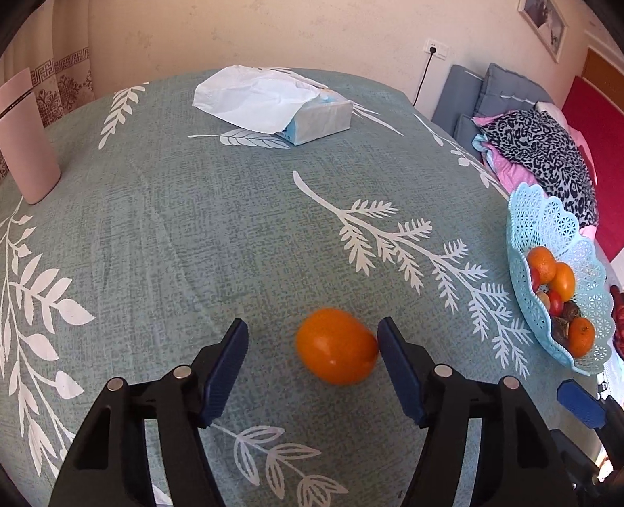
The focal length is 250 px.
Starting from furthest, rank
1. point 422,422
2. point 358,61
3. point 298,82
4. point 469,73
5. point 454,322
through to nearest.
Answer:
point 469,73
point 358,61
point 298,82
point 454,322
point 422,422

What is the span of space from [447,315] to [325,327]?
0.102 m

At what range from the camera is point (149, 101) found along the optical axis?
0.252m

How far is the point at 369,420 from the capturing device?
0.110 metres

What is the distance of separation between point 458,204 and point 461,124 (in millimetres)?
1260

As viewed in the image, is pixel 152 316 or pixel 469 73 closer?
pixel 152 316

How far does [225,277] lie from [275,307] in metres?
0.037

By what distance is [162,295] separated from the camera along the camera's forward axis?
131 millimetres

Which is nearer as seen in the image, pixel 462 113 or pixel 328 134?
pixel 328 134

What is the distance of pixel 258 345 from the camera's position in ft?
0.415

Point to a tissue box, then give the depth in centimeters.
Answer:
(315, 120), 22.8 centimeters

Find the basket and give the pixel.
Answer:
(533, 217)

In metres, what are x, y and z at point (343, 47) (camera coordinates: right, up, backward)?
(0.133, 0.872, -0.780)

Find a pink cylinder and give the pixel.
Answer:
(24, 137)

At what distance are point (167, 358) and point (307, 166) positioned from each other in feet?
0.620

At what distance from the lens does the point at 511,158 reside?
2.986 ft

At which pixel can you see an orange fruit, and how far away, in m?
[336,347], 0.104 m

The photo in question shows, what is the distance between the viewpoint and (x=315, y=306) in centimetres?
14.5

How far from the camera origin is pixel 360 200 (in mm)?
203

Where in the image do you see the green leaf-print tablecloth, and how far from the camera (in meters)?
(193, 233), 0.159 meters

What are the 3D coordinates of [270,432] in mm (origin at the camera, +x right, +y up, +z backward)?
(-21, -89, -100)

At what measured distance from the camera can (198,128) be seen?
237 millimetres
